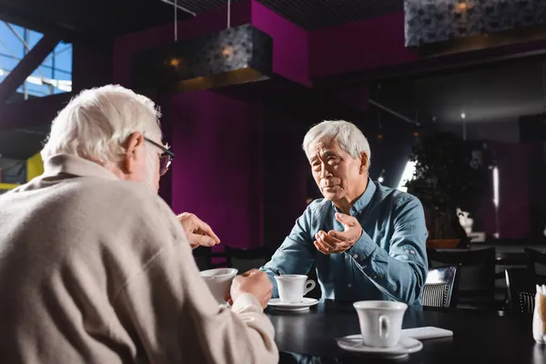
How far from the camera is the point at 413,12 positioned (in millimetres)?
3215

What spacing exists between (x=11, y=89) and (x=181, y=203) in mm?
3866

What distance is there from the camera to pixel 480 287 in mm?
3758

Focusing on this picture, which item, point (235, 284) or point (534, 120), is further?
point (534, 120)

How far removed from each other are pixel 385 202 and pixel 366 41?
10.8ft

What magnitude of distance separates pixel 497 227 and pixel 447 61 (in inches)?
86.0

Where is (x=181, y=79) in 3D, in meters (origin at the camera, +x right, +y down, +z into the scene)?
(-0.68, -0.76, 3.99)

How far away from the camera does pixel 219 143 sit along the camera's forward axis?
19.9 feet

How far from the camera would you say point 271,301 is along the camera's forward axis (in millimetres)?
1871

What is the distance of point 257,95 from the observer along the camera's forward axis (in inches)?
231

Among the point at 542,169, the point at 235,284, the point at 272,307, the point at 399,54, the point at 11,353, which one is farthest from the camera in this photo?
the point at 542,169

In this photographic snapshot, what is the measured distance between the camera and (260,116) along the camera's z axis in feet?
20.0

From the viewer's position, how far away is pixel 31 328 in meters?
0.90

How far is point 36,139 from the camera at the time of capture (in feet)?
27.8

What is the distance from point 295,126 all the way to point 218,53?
2844 mm

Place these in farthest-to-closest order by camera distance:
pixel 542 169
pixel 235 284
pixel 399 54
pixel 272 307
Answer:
pixel 542 169 > pixel 399 54 > pixel 272 307 > pixel 235 284

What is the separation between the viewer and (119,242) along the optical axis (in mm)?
907

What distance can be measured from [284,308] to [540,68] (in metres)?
5.29

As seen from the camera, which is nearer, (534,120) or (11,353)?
(11,353)

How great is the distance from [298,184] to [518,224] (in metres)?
2.53

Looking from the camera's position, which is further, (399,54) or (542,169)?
(542,169)

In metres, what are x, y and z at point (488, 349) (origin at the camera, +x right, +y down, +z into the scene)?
(0.48, 0.38, 1.20)

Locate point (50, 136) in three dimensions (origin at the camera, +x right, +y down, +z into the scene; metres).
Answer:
(-0.48, -0.10, 1.15)
